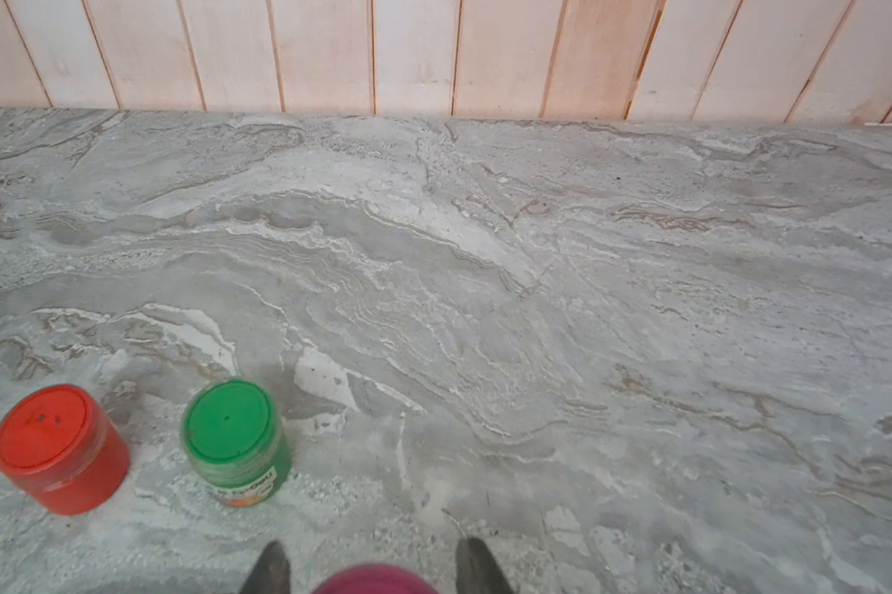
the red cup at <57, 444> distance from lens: 16.9 cm
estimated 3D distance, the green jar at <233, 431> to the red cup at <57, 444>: 6.0 cm
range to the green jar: 16.9 cm
